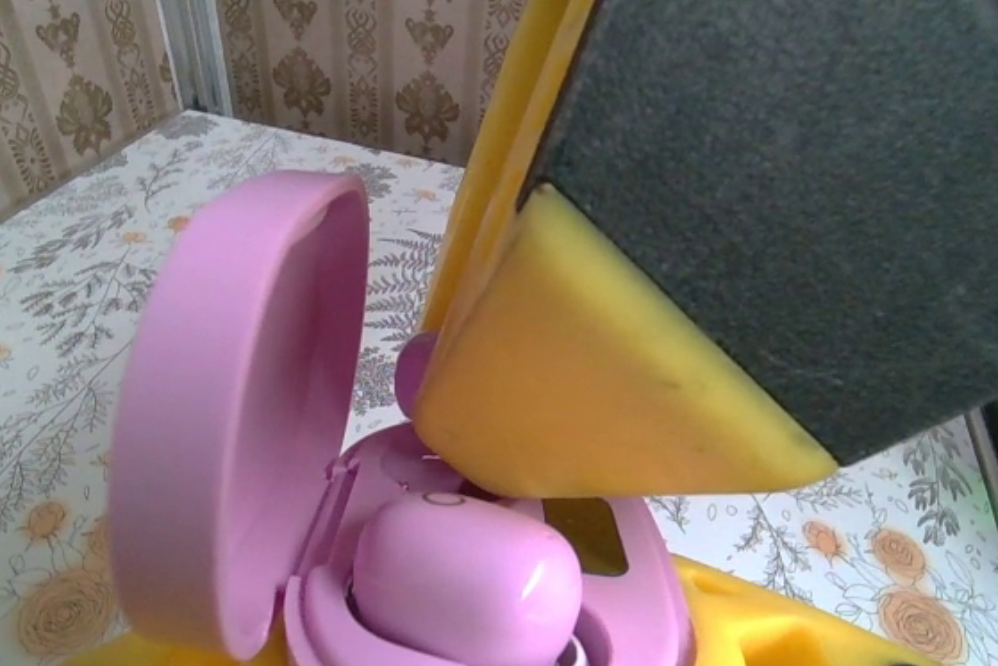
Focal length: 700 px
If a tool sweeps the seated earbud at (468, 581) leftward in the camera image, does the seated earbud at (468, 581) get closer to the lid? yes
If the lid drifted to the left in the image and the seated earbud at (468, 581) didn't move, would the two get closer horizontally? no
